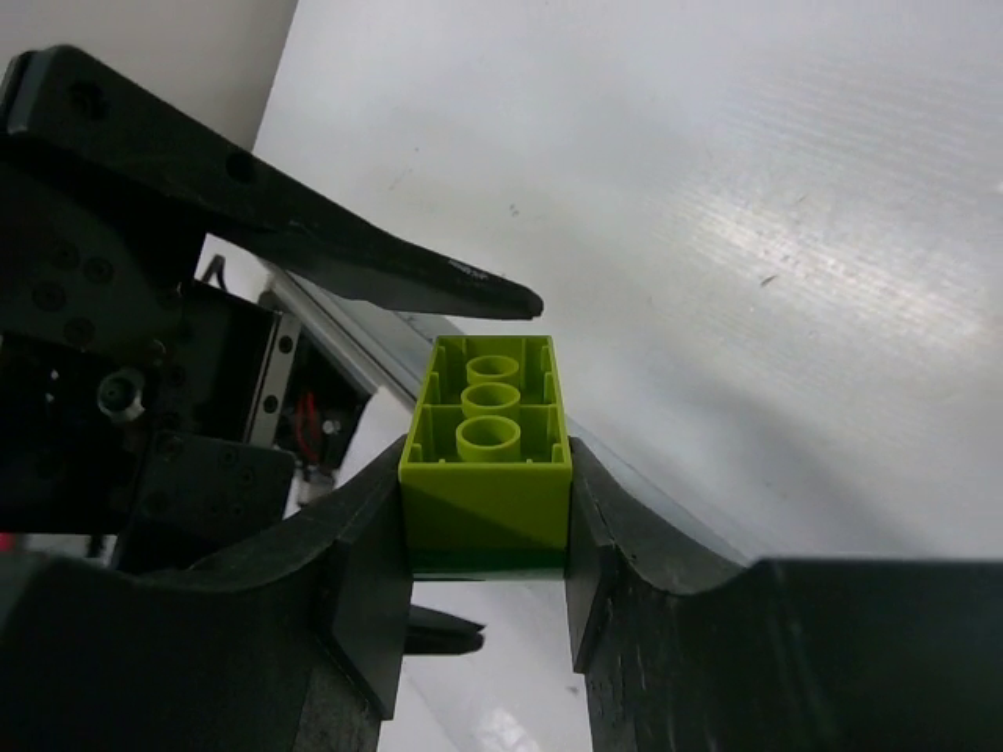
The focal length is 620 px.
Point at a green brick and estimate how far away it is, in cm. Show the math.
Location: (486, 462)
Endpoints: (401, 457), (569, 457)
Apparent size = 569 − 401 = 168 px
Actual size ≈ 3.3 cm
Depth = focal length × actual size / apparent size = 620 × 3.3 / 168 = 12.2 cm
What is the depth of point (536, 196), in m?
0.362
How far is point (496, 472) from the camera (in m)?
0.113
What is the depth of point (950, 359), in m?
0.221
